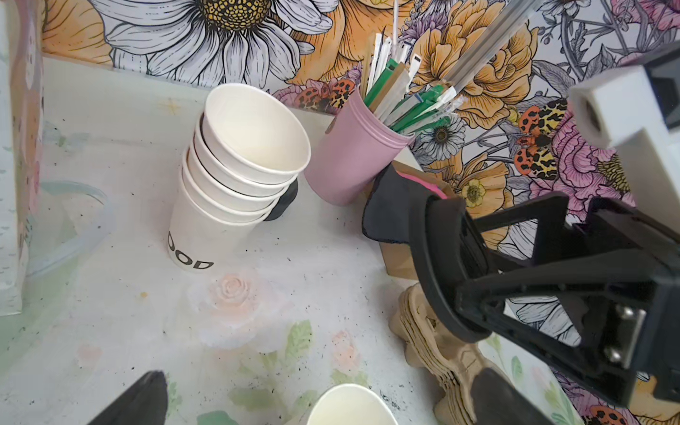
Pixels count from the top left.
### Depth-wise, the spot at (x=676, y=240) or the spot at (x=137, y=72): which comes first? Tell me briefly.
Looks like the spot at (x=676, y=240).

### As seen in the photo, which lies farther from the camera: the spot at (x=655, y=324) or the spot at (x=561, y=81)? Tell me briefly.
The spot at (x=561, y=81), it's more distant.

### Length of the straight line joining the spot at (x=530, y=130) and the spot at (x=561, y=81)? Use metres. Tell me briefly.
Roughly 0.103 m in a straight line.

